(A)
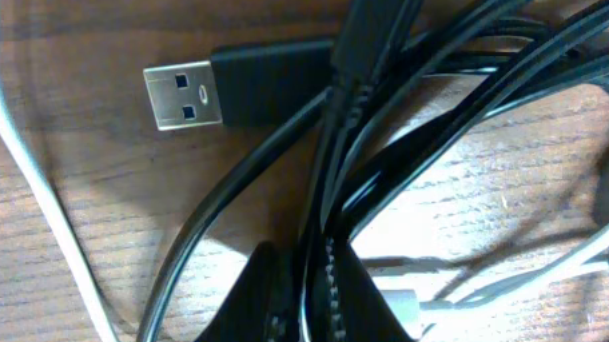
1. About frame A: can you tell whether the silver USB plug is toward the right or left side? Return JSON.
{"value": "left"}
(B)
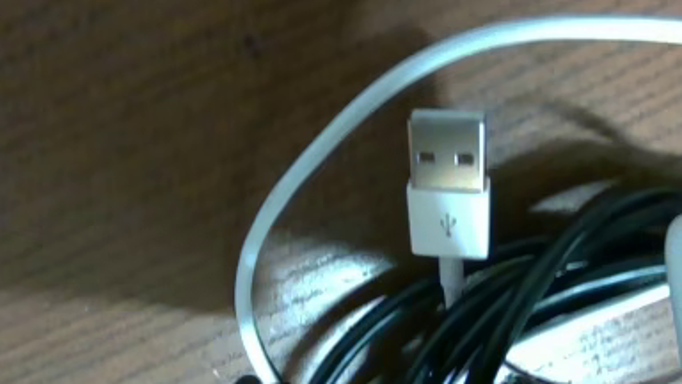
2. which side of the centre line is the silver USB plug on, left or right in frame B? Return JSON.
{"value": "right"}
